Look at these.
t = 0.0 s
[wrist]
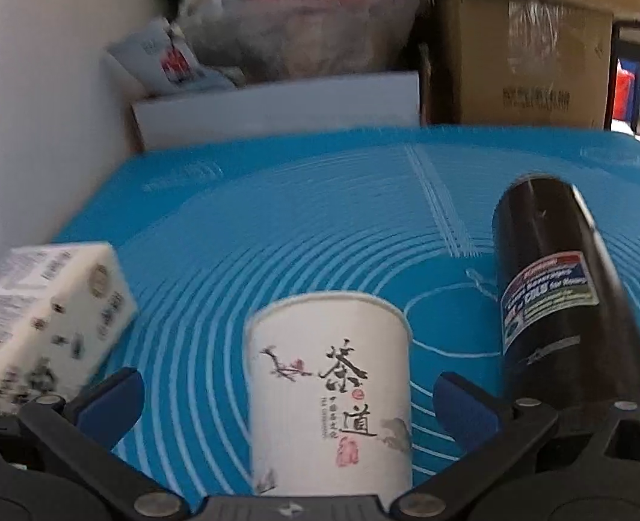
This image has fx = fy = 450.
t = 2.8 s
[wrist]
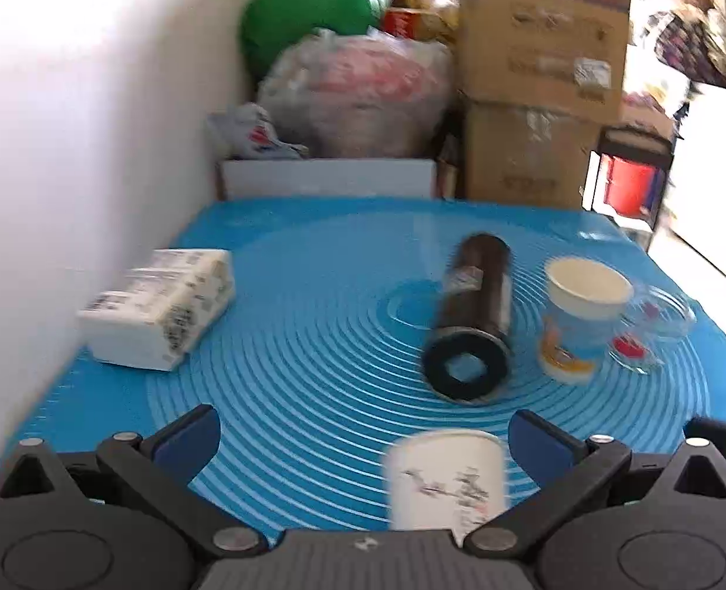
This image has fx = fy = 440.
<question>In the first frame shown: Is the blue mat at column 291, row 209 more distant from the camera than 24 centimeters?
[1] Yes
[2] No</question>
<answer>1</answer>
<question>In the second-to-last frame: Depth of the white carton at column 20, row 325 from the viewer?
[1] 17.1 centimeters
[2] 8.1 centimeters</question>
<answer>1</answer>
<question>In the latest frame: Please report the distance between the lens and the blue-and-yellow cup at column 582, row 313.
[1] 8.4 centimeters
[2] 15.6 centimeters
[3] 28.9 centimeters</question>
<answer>3</answer>
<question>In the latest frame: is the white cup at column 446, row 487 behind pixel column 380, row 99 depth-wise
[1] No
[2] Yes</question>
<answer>1</answer>
